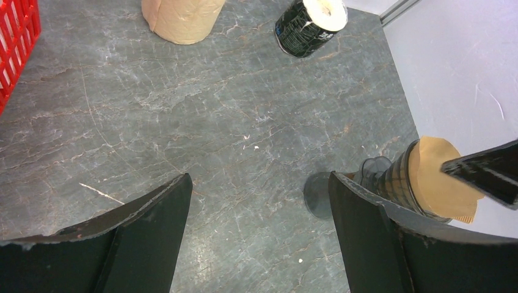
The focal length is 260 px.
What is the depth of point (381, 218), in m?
0.085
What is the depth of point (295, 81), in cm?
53.8
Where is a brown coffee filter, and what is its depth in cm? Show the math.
Position in the image: (446, 198)
Edge pixels: (418, 143), (463, 221)
Size in the image = √((463 − 418)² + (221 − 143)²) = 90 px
Actual size ≈ 9.9 cm
Distance from the camera = focal length × actual size ÷ size in the image = 260 × 9.9 ÷ 90 = 28.6 cm
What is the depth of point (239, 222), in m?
0.406
